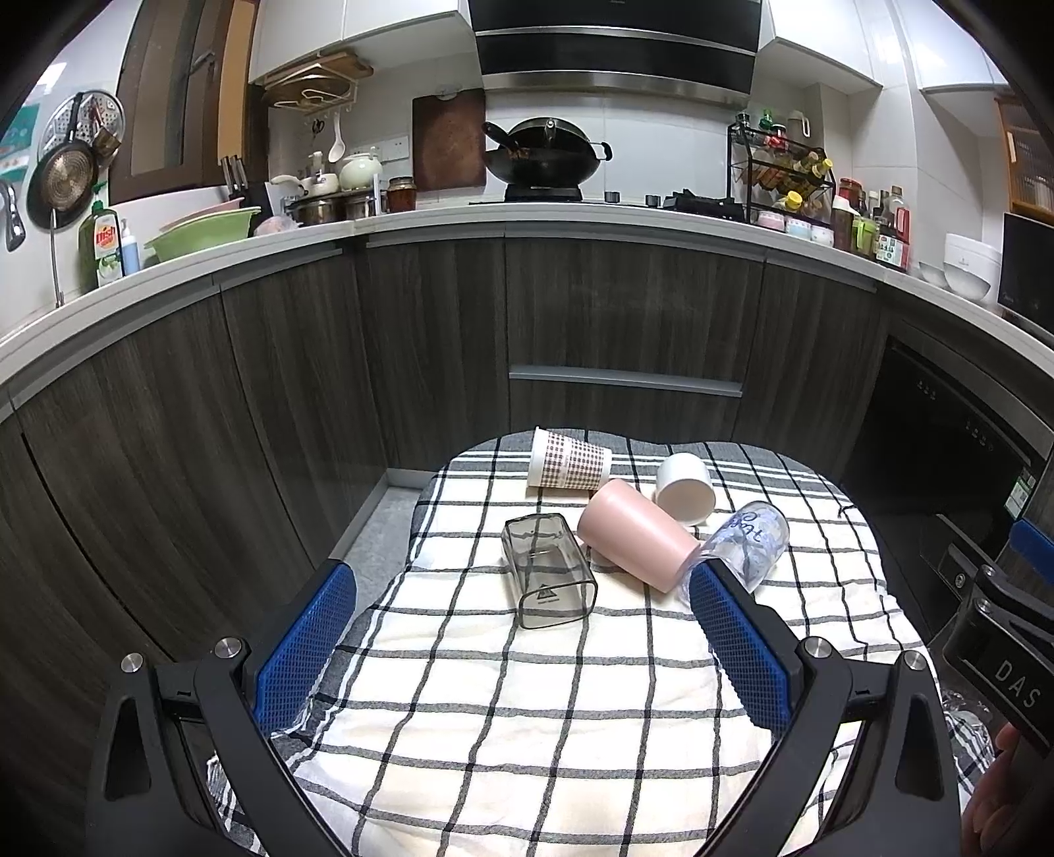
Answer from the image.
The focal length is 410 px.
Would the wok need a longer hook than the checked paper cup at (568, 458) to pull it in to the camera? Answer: yes
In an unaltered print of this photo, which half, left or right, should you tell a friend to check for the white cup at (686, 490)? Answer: right
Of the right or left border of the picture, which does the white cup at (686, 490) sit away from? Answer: left
